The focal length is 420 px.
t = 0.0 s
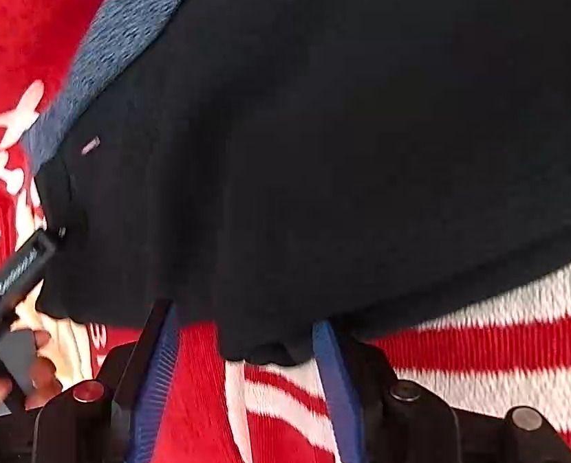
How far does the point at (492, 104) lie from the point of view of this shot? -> 9.7 cm from the camera.
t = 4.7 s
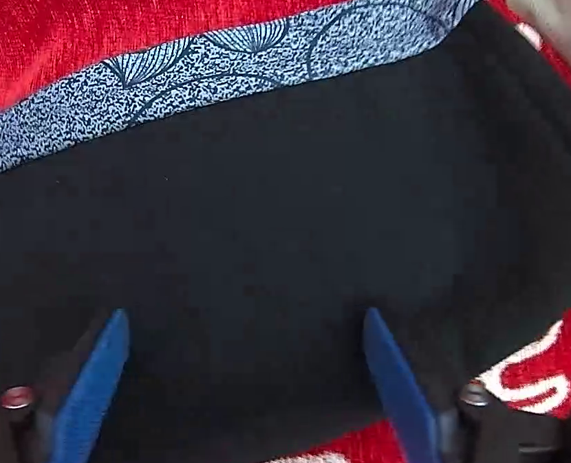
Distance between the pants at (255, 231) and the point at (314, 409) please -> ~6.7 cm
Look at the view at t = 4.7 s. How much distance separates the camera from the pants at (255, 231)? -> Around 15.6 cm.
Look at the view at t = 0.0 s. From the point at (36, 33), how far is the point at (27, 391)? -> ~28.8 cm
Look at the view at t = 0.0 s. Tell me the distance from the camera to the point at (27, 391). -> Estimated at 24.2 cm.
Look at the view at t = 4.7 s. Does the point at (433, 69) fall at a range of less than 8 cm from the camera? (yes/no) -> No
